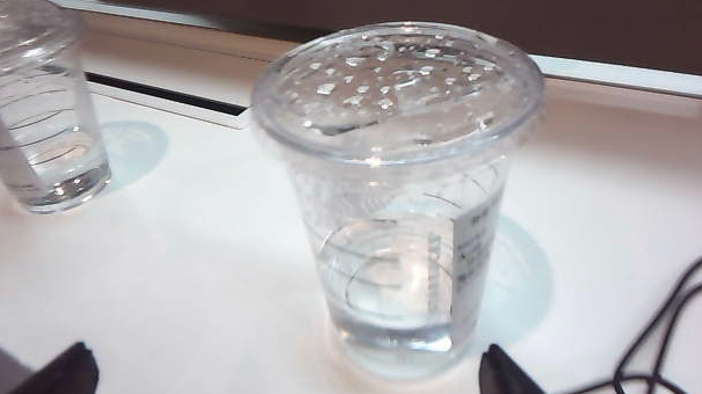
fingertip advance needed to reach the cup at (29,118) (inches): 7.9
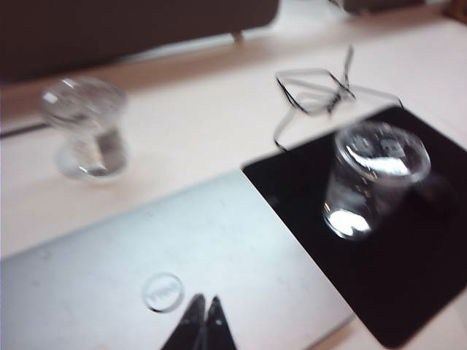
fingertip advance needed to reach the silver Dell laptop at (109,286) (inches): 7.0
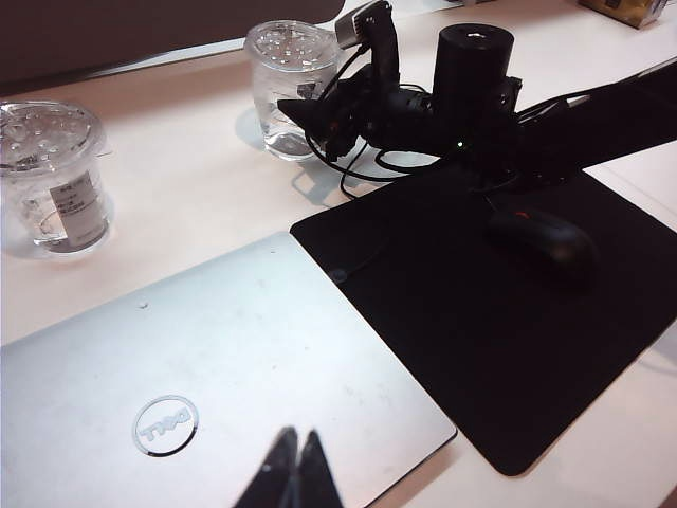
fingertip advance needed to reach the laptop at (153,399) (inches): 6.8
